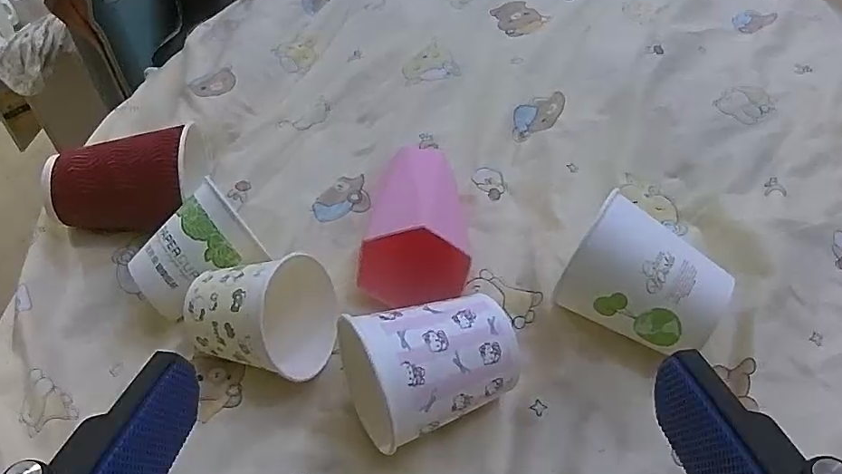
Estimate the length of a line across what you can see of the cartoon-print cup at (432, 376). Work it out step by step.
True size ≈ 5.5 cm
Edge pixels: (421, 305), (441, 424)
Size in the image = √((441 − 421)² + (424 − 305)²) = 121 px
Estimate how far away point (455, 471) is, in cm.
24.6
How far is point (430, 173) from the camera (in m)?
0.351
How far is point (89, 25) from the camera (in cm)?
56.6
